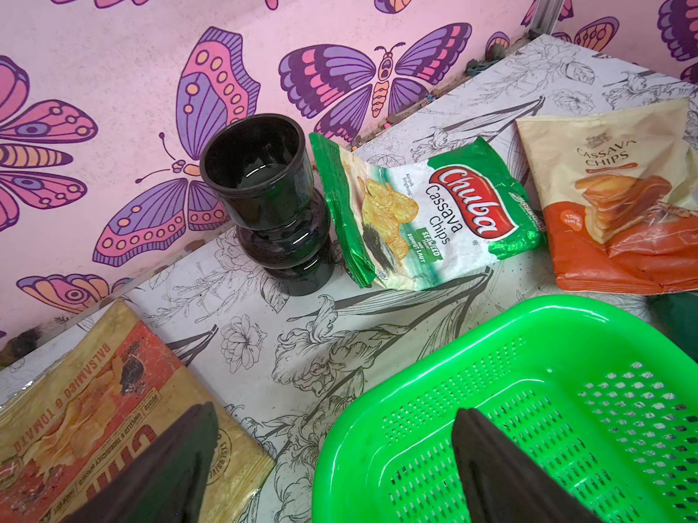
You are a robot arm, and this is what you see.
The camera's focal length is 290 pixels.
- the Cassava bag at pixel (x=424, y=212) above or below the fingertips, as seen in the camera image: above
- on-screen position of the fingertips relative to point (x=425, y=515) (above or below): above
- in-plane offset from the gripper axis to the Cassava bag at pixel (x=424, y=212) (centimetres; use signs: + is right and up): [12.1, -4.3]
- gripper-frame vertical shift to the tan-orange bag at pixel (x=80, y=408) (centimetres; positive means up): -21.1
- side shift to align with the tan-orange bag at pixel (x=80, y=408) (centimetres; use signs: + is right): -29.4
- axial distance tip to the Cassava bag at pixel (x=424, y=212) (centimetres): 31.9
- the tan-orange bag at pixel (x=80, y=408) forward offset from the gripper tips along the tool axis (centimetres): 16.5
